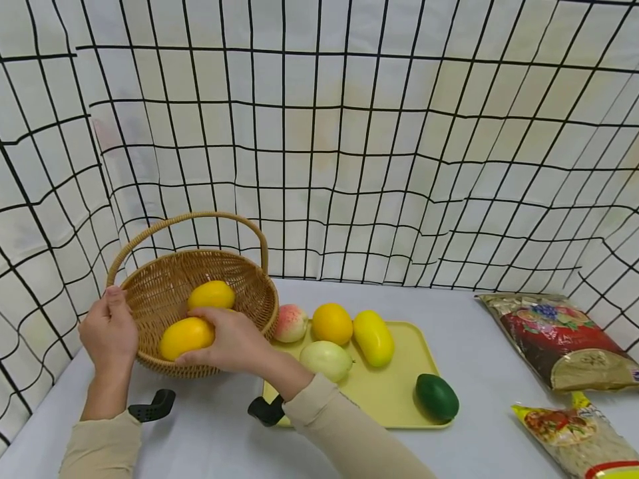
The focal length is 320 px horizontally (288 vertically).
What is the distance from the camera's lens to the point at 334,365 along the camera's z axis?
52.1 cm

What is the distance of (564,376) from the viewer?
22.96 inches

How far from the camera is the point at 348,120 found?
57.5 centimetres

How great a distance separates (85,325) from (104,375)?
0.080m

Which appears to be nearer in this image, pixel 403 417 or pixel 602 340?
pixel 403 417

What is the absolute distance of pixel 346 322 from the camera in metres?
0.607

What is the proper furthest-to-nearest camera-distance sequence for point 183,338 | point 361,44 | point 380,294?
point 380,294 > point 361,44 > point 183,338

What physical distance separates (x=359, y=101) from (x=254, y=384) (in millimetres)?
555

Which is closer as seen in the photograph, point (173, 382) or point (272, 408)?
point (272, 408)

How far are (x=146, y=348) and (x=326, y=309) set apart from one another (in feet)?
1.041

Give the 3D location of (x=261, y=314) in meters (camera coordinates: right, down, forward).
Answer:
(-0.112, 0.161, 0.620)

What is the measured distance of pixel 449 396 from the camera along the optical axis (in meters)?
0.509

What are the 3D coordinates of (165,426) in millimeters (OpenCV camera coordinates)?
(-226, 304, 463)

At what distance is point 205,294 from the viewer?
0.593 metres

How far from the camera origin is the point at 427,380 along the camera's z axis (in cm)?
53.2

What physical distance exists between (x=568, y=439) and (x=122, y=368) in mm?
613

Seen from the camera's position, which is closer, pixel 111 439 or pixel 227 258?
pixel 111 439

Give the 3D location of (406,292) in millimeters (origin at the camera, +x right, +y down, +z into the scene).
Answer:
(205, 141, 780)

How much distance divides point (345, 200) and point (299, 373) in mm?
392

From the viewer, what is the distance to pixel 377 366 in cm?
57.5

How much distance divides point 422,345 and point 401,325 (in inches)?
2.03

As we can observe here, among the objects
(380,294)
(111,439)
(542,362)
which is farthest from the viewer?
(380,294)

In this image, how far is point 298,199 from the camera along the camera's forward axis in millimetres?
666
